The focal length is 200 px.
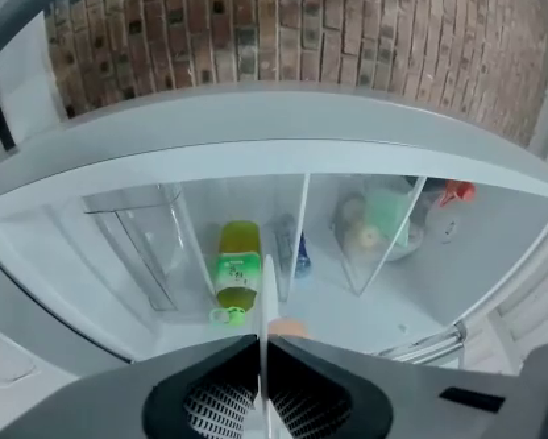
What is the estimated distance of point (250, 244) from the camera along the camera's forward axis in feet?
1.622

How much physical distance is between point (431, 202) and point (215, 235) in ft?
1.984

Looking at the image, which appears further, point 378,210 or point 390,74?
point 390,74

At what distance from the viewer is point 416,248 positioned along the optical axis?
1.660 feet

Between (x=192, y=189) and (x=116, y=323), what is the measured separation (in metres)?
0.394

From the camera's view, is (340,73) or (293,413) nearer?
(293,413)

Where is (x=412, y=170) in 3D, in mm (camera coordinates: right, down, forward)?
(80, -29, 102)

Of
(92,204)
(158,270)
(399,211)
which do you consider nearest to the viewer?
(92,204)

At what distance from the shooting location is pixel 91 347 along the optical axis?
209mm

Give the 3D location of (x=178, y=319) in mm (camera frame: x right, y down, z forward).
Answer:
(-226, 235, 404)

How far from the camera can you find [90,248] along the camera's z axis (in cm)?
22.1

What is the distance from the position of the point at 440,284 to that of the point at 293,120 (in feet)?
1.958

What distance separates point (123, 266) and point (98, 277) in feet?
0.226

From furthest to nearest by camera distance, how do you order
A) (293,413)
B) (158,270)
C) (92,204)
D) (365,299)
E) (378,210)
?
(365,299)
(378,210)
(158,270)
(92,204)
(293,413)

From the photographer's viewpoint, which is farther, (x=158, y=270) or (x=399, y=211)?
(x=399, y=211)

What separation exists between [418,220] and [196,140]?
0.617m

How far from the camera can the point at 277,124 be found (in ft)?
0.260

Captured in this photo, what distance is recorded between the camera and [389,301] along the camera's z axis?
46.8cm

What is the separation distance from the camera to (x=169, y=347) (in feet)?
1.196

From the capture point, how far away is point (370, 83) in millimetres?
535

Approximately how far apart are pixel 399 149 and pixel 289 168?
58 millimetres

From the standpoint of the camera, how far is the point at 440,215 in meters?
0.433

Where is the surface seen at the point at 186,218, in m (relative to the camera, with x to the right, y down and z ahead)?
(-0.130, -0.003, 0.281)
